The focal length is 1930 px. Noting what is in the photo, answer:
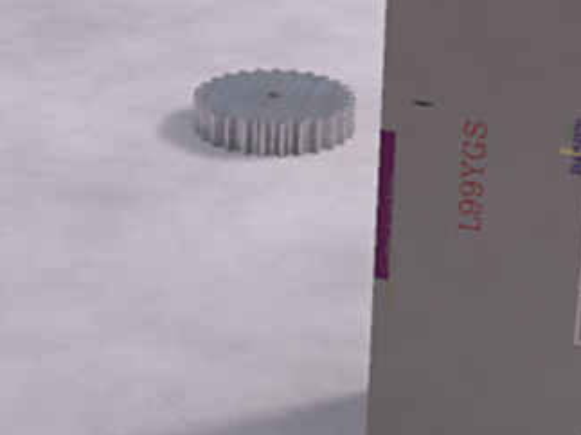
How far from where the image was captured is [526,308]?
380 mm

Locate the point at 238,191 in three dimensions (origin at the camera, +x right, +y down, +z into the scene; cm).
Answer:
(-1.6, -0.8, 58.5)

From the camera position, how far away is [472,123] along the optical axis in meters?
0.37

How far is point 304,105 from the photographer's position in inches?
24.49

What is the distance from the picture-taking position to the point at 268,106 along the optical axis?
62.0 centimetres

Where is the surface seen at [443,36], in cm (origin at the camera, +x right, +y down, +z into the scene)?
(2.9, -3.4, 36.3)

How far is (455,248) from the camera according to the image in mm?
379

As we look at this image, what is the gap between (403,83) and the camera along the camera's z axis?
36.9 centimetres

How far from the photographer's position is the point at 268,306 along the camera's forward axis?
513 mm

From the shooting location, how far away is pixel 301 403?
0.46 m

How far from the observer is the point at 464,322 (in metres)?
0.39
